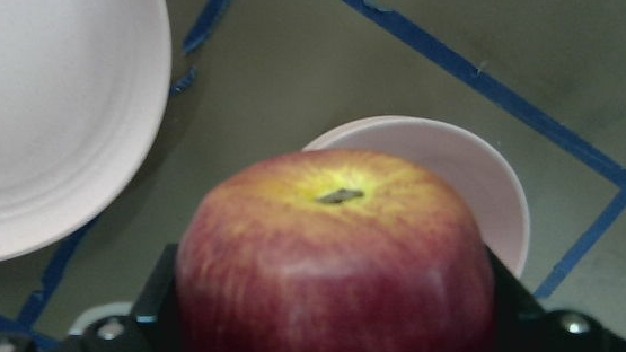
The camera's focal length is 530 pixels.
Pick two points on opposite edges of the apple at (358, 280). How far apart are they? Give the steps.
Real size ≈ 7.4 cm
Edges: (176, 280), (493, 280)
Size in pixels = 493 - 176 = 317 px
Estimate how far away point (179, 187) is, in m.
0.262
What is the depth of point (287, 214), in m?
0.123
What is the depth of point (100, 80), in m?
0.237
